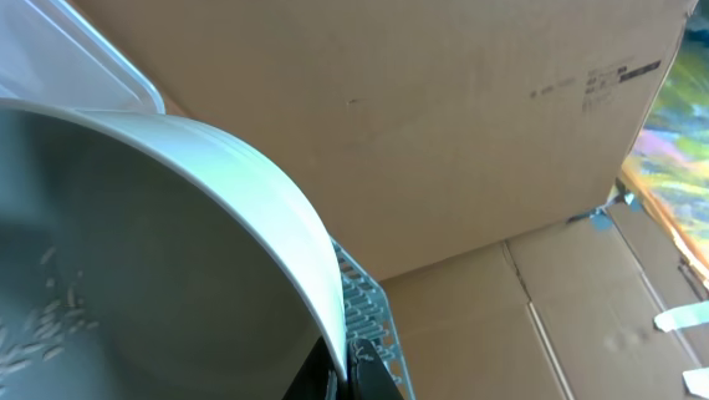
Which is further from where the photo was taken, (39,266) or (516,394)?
(516,394)

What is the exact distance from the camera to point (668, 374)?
0.969m

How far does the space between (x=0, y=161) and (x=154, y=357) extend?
79 millimetres

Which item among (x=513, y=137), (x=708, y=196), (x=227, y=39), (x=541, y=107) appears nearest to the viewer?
(x=227, y=39)

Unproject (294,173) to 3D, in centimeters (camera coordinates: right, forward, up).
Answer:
(-11.4, 75.9, 4.9)

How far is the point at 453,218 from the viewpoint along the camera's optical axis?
101.5cm

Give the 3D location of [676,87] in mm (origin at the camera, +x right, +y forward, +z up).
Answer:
(1023, 1310, 356)

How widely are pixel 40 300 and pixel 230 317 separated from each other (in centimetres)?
5.8

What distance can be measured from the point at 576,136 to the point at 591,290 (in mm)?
518

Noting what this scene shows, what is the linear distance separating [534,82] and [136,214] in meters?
0.686

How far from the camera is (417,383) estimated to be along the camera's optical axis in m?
1.143

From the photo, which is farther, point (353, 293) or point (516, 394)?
point (516, 394)

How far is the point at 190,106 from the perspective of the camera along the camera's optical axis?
591 mm

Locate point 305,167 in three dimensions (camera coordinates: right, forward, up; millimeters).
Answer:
(-92, 751, 60)

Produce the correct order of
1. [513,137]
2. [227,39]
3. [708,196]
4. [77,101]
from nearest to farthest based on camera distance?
[77,101] < [227,39] < [513,137] < [708,196]

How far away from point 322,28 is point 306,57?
49 mm

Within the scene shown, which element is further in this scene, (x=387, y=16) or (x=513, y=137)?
(x=513, y=137)

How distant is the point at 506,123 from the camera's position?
0.749 metres

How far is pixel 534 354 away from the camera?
42.63 inches

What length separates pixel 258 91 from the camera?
1.948 ft

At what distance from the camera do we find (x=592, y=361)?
40.57 inches

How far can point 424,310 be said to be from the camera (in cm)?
124.2

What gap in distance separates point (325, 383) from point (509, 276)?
124.0 cm
